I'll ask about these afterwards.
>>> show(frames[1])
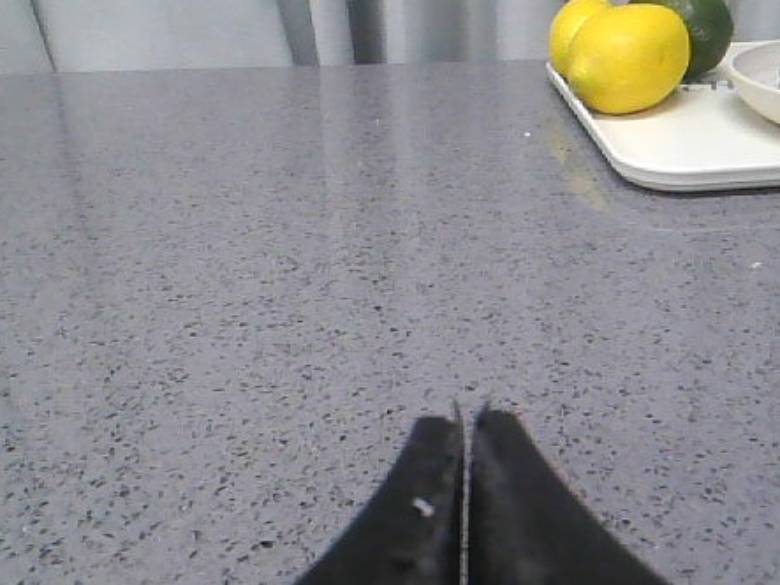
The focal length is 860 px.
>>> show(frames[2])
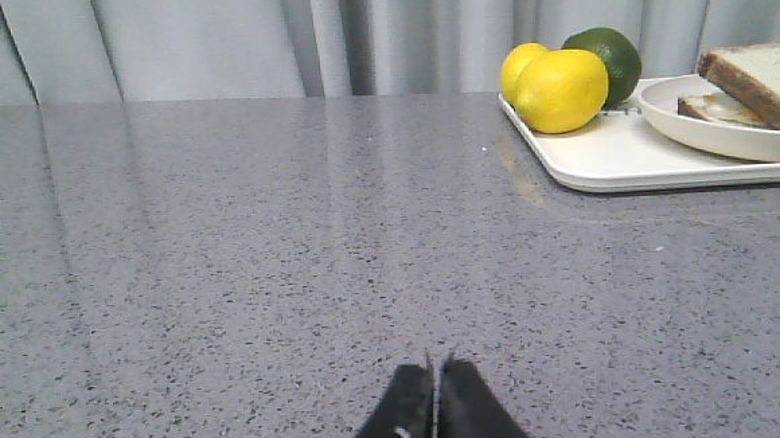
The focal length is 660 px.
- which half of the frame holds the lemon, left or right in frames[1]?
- Right
